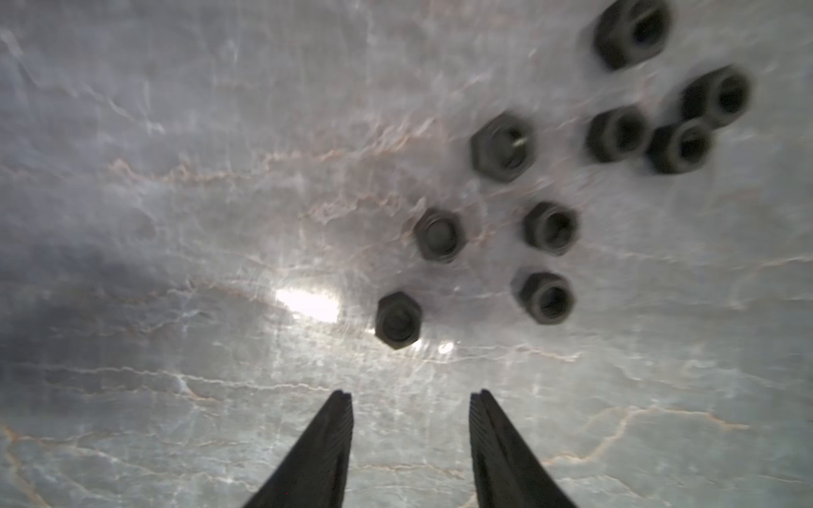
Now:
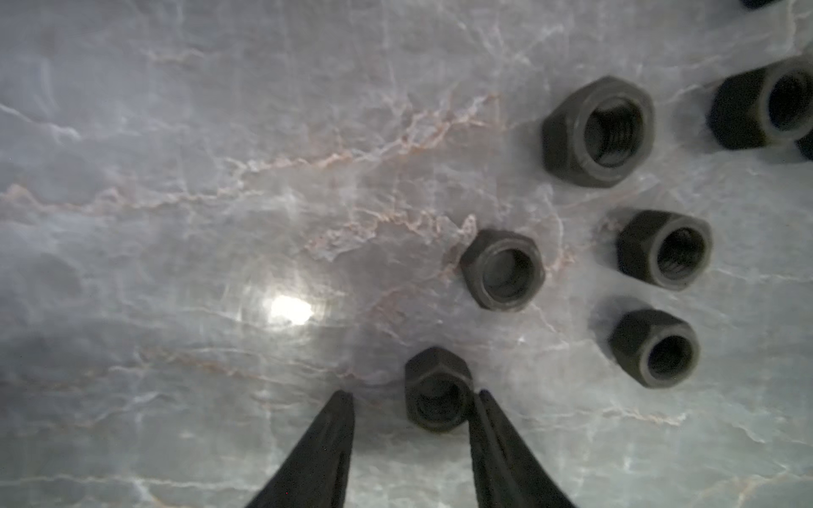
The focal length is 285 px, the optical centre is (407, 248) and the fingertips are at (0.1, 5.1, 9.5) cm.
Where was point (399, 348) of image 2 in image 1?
[370, 289]
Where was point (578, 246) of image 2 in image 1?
[497, 224]
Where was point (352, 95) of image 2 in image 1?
[344, 114]
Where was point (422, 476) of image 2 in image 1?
[383, 388]
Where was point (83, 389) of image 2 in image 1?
[148, 304]
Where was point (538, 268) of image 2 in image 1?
[462, 234]
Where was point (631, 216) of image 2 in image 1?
[533, 205]
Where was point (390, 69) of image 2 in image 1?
[369, 98]
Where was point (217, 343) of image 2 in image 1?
[243, 277]
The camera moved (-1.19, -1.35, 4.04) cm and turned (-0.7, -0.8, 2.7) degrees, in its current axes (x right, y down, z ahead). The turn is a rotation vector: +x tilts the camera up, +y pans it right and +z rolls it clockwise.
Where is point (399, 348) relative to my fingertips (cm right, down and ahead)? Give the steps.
In image 1: (370, 289)
Lens distortion: small
Without the rotation = (370, 289) rotated by (0.7, 0.8, -2.7) degrees = (376, 287)
Parallax in y = 287 - 348 = -61 px
Pixels from centre = 287 - 248 = 39 px
Depth = (focal length * move down - pixels from centre * move ahead) / parallax = (285 * (-1.35) - 39 * 4.04) / (-61) = (-384.75 - 157.56) / (-61) = -542.31 / (-61) = 8.9 cm
Right of the camera ~ -0.2 cm
Down from the camera ~ 2.9 cm
Offset = (right, down, depth) - fingertips = (-0.2, 2.9, 8.9) - (0.1, 5.1, 9.5) = (-0.3, -2.2, -0.6) cm
If I closed now, would that point be between the fingertips? no
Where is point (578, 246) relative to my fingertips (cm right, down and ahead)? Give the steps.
In image 1: (497, 224)
Lens distortion: small
Without the rotation = (497, 224) rotated by (0.7, 0.8, -2.7) degrees = (500, 216)
Parallax in x = 500 - 578 = -78 px
Pixels from centre = 500 - 407 = 93 px
Depth = (focal length * move right - pixels from centre * move ahead) / parallax = (285 * (-1.19) - 93 * 4.04) / (-78) = (-339.15 - 375.72) / (-78) = -714.87 / (-78) = 9.2 cm
Right of the camera = (x - centre x) * depth / focal length = (578 - 407) * 9.2 / 285 = 5.5 cm
Down from the camera = (y - centre y) * depth / focal length = (246 - 248) * 9.2 / 285 = -0.1 cm
Offset = (right, down, depth) - fingertips = (5.5, -0.1, 9.2) - (0.1, 5.1, 9.5) = (5.4, -5.2, -0.3) cm
If I closed now, would that point be between the fingertips? no
